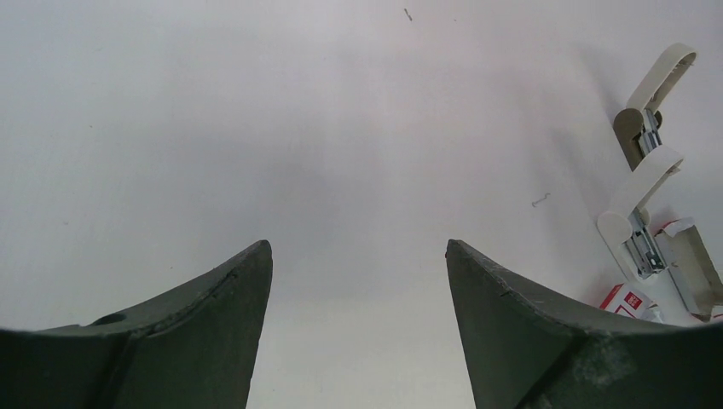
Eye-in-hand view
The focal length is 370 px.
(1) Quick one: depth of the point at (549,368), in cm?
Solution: roughly 7.0 centimetres
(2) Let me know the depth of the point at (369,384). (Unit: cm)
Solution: roughly 21.0 centimetres
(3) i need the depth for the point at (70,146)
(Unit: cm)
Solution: roughly 20.5 centimetres
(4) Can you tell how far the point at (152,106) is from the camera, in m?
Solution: roughly 0.225 metres
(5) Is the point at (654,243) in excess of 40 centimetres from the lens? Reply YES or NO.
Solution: NO
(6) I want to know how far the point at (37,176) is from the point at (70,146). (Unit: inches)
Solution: roughly 0.9 inches
